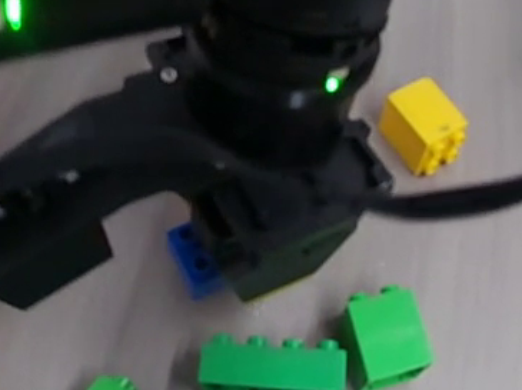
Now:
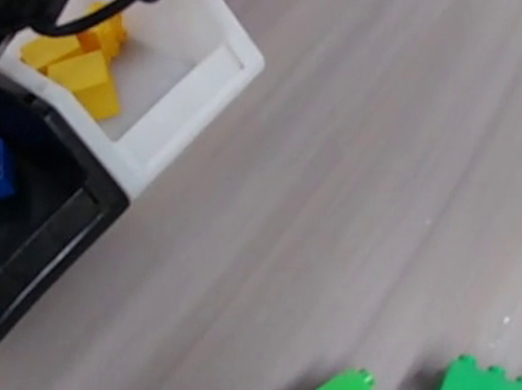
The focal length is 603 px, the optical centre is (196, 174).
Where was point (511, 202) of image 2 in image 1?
hidden
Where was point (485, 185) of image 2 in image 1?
hidden
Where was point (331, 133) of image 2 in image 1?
hidden
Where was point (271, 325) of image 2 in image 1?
[30, 349]
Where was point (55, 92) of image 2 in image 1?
out of view
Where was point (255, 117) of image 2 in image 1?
out of view
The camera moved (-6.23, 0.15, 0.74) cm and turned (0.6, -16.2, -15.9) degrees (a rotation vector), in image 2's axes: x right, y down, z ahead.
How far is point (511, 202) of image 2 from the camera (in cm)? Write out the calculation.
In image 1: hidden, so can't triangulate
Depth by eye ≈ 31.2 cm
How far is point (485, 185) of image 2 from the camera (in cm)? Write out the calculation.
In image 1: hidden, so can't triangulate
Depth by eye ≈ 32.2 cm
